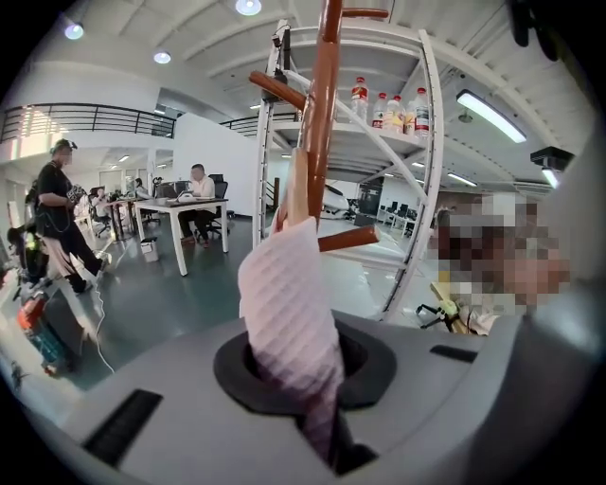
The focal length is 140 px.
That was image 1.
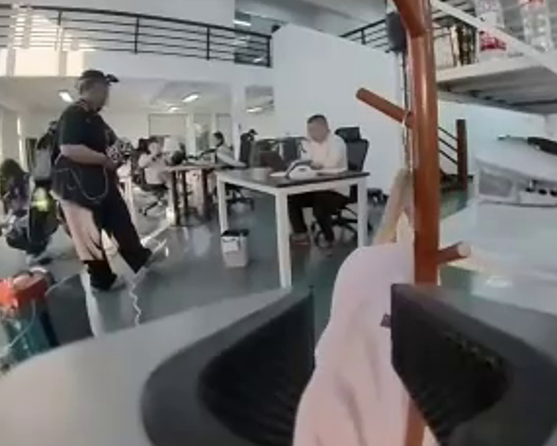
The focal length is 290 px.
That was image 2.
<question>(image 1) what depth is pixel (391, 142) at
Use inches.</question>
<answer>approximately 16.0 inches</answer>
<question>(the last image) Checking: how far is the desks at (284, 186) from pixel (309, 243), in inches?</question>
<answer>approximately 49.4 inches</answer>
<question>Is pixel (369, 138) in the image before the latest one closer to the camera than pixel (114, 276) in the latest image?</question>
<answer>yes</answer>
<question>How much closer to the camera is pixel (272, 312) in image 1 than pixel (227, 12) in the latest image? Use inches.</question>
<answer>202.6 inches</answer>
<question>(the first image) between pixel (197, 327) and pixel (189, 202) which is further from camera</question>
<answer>pixel (189, 202)</answer>
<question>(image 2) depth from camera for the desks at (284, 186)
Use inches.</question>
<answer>approximately 70.1 inches</answer>
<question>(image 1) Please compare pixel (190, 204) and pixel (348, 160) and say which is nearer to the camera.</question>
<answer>pixel (348, 160)</answer>
